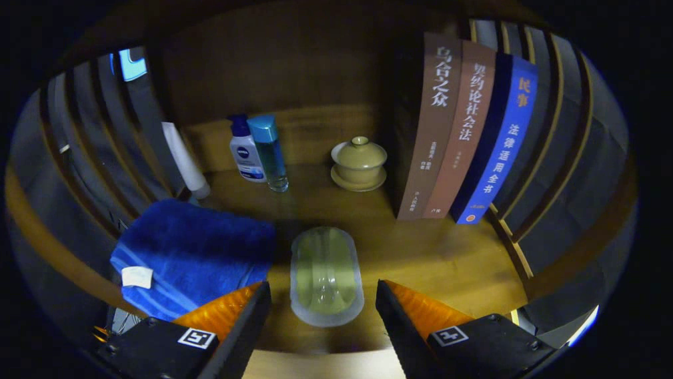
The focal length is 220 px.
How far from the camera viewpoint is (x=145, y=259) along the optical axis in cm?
16.3

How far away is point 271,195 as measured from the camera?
34.6 centimetres

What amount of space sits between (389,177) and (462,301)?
23.7 cm

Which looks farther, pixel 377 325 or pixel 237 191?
pixel 237 191

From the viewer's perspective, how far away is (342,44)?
25.2cm

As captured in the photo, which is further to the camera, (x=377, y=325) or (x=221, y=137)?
(x=221, y=137)

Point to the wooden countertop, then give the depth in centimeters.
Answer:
[426, 259], 23.7 centimeters

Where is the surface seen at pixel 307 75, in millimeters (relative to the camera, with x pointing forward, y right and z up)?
(289, -42, 200)

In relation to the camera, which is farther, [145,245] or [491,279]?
[491,279]

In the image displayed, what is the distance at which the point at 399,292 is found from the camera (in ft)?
0.383

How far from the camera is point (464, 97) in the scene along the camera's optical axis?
0.528ft

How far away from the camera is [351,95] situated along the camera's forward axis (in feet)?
1.035

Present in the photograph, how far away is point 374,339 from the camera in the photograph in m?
0.163

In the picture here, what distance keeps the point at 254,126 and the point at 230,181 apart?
0.565 ft

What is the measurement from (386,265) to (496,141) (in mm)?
202

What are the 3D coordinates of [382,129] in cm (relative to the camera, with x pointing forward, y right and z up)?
(36.1, 8.0, 12.0)

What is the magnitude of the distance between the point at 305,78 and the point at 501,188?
0.346 metres

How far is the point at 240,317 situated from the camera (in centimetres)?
8.3

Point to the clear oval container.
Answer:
(327, 277)
